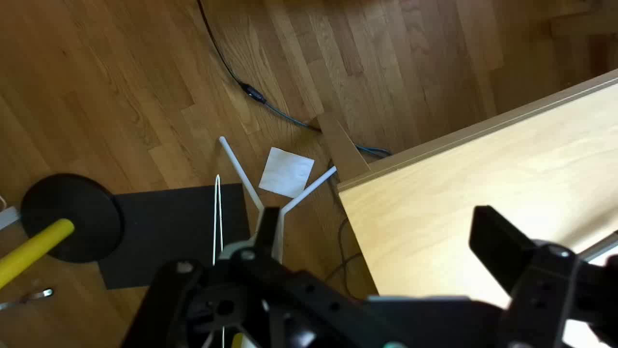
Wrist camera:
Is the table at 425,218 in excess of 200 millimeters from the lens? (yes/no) yes
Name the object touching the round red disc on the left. The round disc on the left is black, not red, and a yellow rod-like object overlaps it.
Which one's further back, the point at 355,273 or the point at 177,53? The point at 355,273 is further.
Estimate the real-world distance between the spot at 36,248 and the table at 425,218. Just about 1217 millimeters.
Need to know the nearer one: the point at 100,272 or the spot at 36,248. Looks like the spot at 36,248.
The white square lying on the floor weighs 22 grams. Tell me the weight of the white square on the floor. The white square weighs 22 grams.
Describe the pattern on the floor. The floor has narrow brown planks with visible wood grain.
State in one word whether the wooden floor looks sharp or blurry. Sharp
